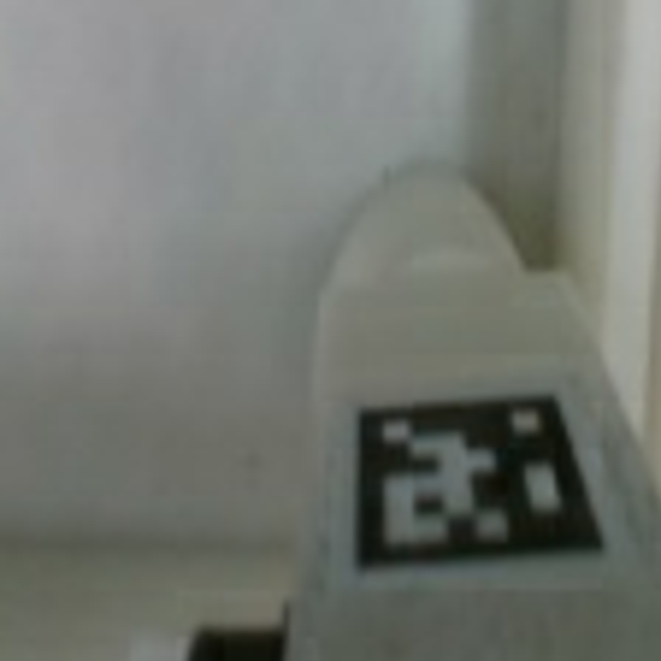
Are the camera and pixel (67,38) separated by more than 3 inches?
Yes.

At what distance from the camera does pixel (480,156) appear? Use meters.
0.140 meters.

